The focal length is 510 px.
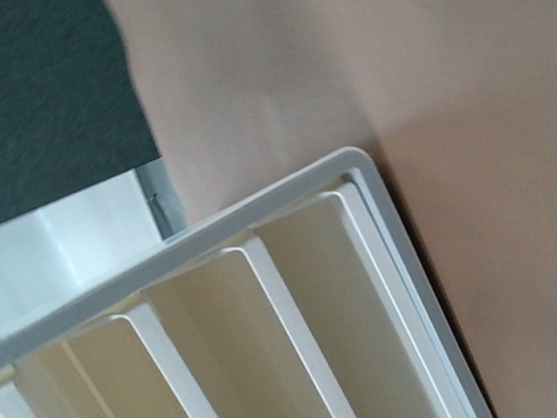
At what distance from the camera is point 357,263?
322mm

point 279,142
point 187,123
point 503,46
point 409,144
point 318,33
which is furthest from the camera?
point 187,123

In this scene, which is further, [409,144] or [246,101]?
[246,101]

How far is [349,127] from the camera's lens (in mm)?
319

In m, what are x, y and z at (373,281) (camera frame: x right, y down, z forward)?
(0.059, 0.045, 0.314)

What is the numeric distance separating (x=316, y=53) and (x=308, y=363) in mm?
182

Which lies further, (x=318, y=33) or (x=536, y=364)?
(x=318, y=33)

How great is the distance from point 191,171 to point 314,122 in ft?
1.011

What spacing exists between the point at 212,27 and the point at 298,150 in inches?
4.88

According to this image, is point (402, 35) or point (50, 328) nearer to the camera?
point (50, 328)

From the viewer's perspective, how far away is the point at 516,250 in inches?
9.55

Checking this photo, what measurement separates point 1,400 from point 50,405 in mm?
30

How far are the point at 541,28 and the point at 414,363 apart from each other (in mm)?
209

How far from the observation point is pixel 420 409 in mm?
342

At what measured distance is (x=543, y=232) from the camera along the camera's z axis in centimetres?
22.5

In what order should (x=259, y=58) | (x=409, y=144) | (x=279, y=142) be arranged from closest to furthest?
1. (x=409, y=144)
2. (x=259, y=58)
3. (x=279, y=142)

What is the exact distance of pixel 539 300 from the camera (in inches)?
9.55

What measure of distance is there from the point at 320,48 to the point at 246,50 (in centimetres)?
9.4

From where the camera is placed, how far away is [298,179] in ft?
0.921

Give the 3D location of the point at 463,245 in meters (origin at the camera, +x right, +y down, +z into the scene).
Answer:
(0.101, 0.020, 0.274)

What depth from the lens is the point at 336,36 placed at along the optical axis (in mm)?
294

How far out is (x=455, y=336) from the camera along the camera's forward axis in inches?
12.44

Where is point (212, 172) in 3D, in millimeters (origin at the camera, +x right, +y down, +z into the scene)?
(-71, -39, 569)
